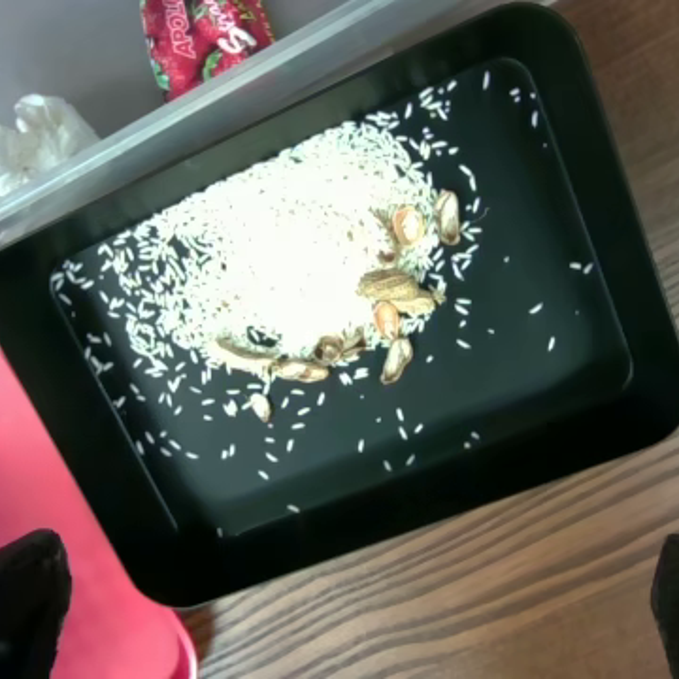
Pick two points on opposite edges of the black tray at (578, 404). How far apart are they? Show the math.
Physical size ~ 27.3 cm
Opposite edges: (66, 463), (631, 200)
Size in the image = sqrt((631 - 66)**2 + (463 - 200)**2) = 623 px
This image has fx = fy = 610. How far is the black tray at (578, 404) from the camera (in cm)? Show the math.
Depth = focal length * physical size / size in the image = 610 * 27.3 / 623 = 26.7 cm
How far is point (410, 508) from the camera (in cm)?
29.6
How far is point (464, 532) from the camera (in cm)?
31.6
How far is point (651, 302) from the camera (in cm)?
25.5
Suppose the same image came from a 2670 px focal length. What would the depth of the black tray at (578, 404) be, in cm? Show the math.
Depth = focal length * physical size / size in the image = 2670 * 27.3 / 623 = 117.0 cm
